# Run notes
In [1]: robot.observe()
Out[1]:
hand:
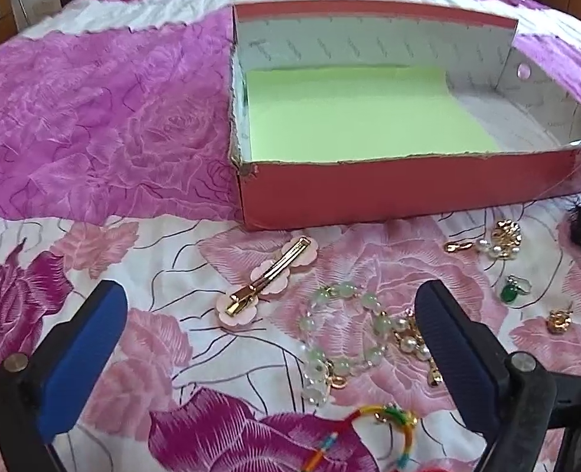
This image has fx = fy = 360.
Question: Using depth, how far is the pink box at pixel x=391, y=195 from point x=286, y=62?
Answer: 16.8cm.

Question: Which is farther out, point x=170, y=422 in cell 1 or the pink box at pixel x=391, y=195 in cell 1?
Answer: The pink box at pixel x=391, y=195 in cell 1.

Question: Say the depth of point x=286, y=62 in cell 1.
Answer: 28.5cm.

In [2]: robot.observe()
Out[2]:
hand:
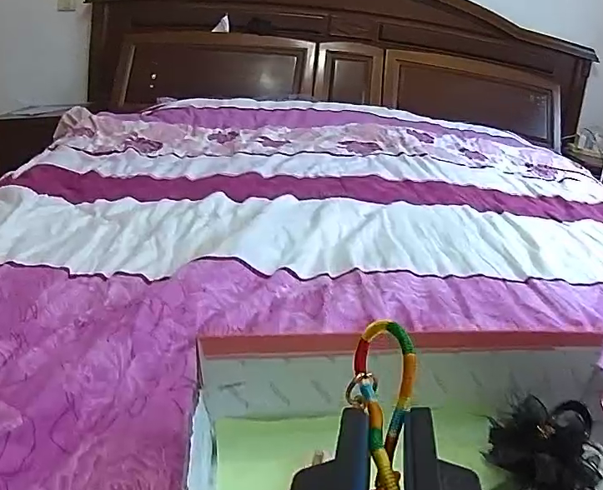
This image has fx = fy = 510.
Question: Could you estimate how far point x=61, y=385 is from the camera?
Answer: 32.3cm.

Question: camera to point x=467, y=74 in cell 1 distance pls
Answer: 30.2cm.

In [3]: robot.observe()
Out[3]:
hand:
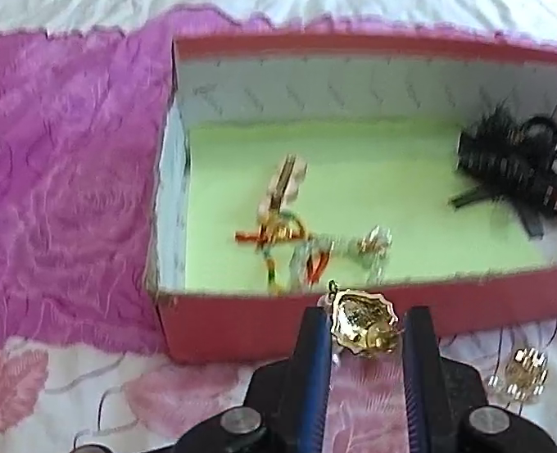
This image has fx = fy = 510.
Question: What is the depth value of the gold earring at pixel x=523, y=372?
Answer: 20.3cm.

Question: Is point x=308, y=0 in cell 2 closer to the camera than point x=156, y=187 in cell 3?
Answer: No.

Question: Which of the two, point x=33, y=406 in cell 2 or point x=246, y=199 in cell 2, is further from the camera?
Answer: Point x=246, y=199 in cell 2.

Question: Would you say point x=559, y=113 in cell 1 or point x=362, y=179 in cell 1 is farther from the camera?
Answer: Point x=559, y=113 in cell 1.

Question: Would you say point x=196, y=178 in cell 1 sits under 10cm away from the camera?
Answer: No.

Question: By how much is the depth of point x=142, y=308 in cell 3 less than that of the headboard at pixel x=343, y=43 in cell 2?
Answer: 158.7cm.

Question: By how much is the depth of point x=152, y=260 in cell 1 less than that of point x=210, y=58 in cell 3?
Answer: 10.1cm.

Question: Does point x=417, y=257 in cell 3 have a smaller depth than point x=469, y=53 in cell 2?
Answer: Yes.

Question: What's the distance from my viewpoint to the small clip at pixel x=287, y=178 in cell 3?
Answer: 30.0cm.

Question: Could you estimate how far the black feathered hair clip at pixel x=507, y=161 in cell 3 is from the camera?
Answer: 27.9cm.

